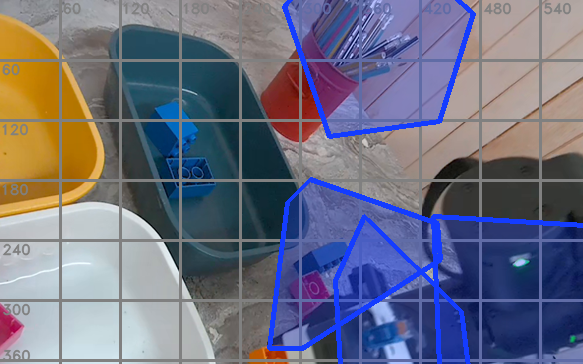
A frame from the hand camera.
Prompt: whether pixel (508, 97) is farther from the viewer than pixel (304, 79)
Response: Yes

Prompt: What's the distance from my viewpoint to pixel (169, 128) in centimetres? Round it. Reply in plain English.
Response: 41 centimetres from the camera.

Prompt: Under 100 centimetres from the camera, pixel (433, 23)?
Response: Yes

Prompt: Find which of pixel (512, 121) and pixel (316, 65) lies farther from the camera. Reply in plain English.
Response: Pixel (512, 121).

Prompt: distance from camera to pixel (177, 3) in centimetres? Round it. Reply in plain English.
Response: It's about 59 centimetres away.

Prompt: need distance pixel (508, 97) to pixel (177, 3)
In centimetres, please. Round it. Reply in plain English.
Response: That's roughly 54 centimetres.

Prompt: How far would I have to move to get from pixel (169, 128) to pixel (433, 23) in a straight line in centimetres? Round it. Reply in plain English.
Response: Approximately 56 centimetres.

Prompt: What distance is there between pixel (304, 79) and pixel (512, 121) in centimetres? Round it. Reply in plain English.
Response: Looks like 40 centimetres.

